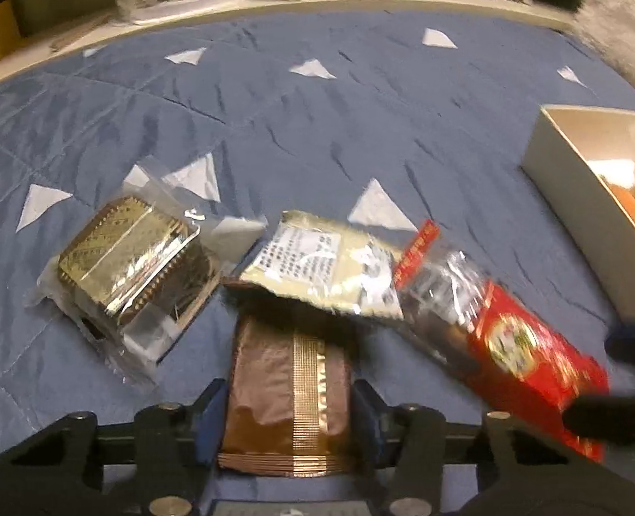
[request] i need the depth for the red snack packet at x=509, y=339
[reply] 15.0 cm
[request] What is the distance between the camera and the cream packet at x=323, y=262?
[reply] 14.9 cm
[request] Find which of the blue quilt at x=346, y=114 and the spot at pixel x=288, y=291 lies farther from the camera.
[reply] the blue quilt at x=346, y=114
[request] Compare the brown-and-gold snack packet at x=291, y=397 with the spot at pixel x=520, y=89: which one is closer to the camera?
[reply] the brown-and-gold snack packet at x=291, y=397
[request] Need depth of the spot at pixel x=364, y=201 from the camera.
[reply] 22.3 cm
